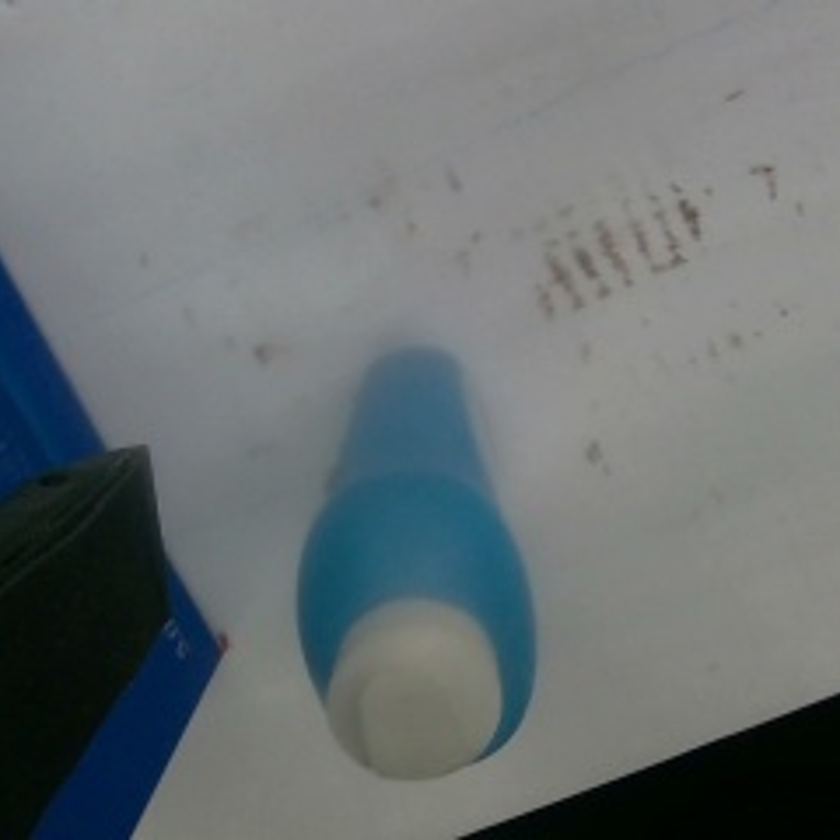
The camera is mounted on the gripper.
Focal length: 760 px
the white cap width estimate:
3 cm.
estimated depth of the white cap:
14 cm.
